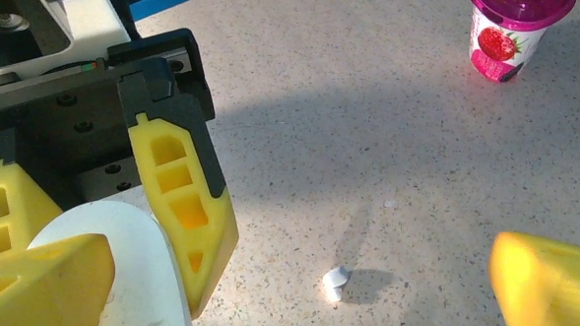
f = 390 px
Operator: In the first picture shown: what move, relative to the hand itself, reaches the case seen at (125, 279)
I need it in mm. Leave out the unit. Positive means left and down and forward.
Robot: 46, 13, 3
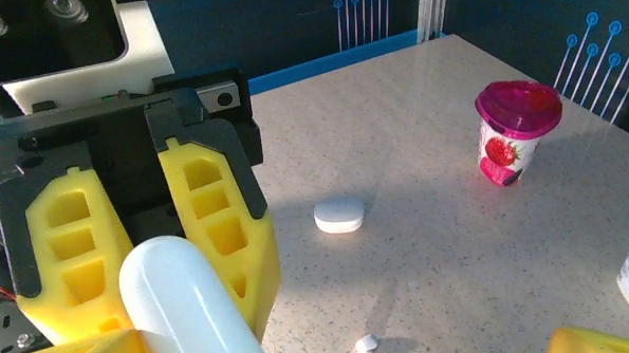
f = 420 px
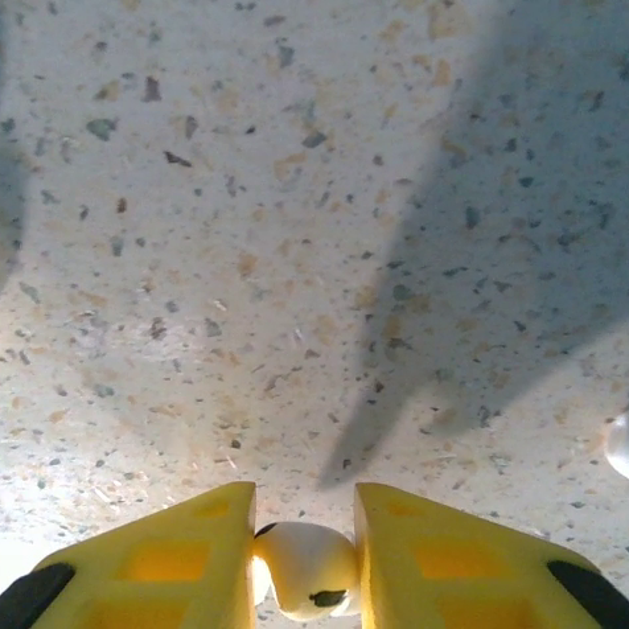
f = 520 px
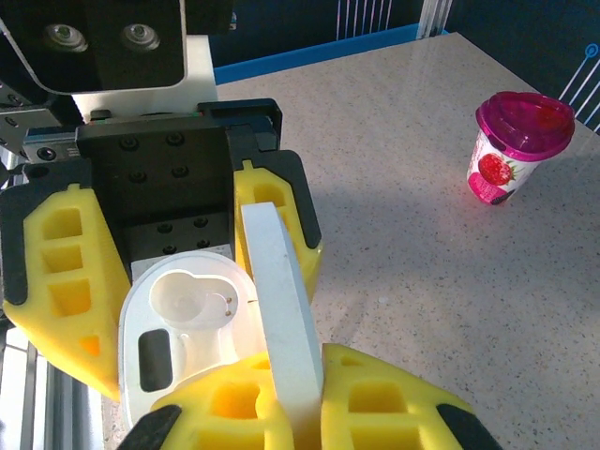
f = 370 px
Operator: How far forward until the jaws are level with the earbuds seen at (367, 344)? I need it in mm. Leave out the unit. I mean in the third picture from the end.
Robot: 214
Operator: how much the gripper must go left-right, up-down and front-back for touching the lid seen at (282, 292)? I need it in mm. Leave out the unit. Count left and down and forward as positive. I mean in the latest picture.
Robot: 5, -30, -9
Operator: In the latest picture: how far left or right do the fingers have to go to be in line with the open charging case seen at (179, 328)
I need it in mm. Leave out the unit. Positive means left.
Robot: 34
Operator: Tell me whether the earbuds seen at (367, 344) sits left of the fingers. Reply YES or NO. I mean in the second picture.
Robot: NO
